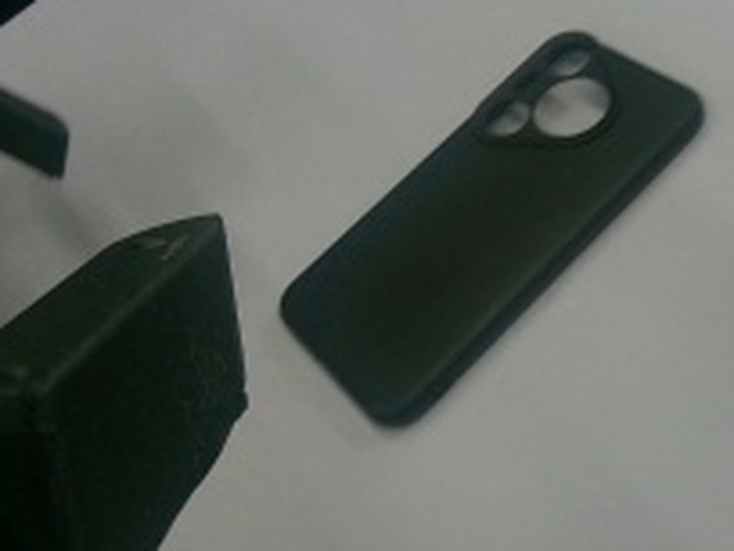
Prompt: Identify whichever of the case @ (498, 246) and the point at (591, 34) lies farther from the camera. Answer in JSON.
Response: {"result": "point at (591, 34)"}

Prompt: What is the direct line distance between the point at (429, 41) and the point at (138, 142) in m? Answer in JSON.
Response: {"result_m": 0.152}

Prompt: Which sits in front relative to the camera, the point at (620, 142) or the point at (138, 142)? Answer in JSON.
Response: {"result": "point at (620, 142)"}

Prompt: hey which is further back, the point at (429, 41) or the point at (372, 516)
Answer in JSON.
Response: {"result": "point at (429, 41)"}

